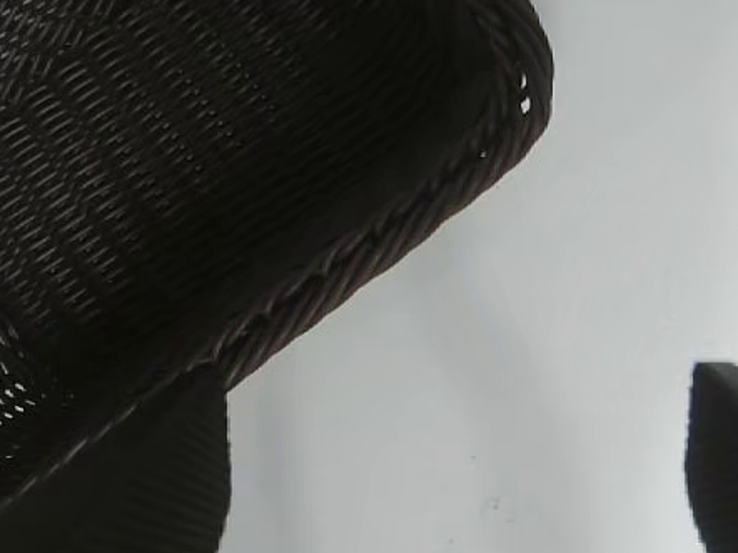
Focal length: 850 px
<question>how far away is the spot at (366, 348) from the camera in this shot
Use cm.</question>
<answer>The estimated depth of the spot at (366, 348) from the camera is 35.2 centimeters.</answer>
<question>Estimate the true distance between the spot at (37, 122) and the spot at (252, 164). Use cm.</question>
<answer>The spot at (37, 122) and the spot at (252, 164) are 9.2 centimeters apart.</answer>
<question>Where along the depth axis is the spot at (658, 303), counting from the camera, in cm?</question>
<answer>From where the picture was taken, the spot at (658, 303) is about 32.4 centimeters away.</answer>
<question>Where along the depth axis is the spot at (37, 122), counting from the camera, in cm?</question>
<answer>From the lens, the spot at (37, 122) is about 36.4 centimeters away.</answer>
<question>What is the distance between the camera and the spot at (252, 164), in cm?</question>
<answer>The distance from the camera to the spot at (252, 164) is 34.8 centimeters.</answer>
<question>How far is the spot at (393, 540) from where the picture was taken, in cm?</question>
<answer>The spot at (393, 540) is at a depth of 35.2 centimeters.</answer>
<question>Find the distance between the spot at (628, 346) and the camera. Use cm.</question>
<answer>From the viewpoint of this photo, the spot at (628, 346) is 32.8 centimeters away.</answer>
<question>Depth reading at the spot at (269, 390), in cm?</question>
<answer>The distance between the camera and the spot at (269, 390) comes out to 36.2 centimeters.</answer>
